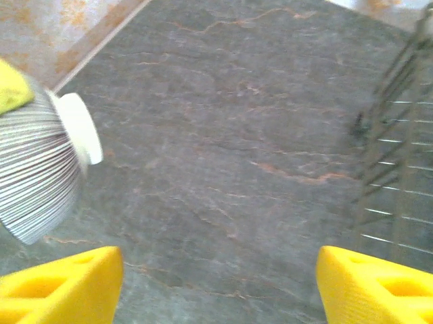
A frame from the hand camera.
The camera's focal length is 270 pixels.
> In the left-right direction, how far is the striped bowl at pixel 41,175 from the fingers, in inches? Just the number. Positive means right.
-3.5
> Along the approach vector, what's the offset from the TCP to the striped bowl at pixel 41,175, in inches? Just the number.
1.8
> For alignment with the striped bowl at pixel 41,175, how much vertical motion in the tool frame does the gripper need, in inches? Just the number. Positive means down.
-0.3
